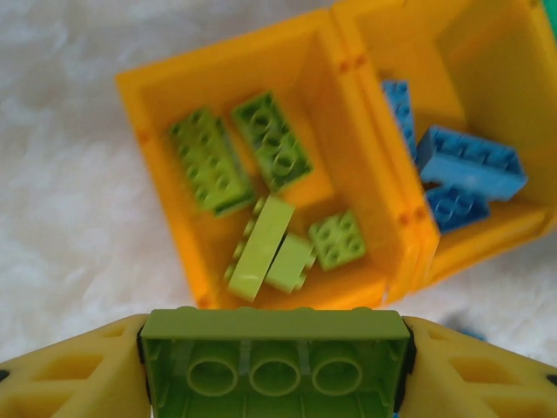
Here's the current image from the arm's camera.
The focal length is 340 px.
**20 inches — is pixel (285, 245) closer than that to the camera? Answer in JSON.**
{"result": true}

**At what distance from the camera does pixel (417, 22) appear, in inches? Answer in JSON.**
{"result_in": 8.8}

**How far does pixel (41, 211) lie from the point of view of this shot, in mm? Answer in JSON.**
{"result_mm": 239}

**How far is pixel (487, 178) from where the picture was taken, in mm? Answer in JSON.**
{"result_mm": 222}

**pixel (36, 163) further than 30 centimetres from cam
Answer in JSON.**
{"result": false}

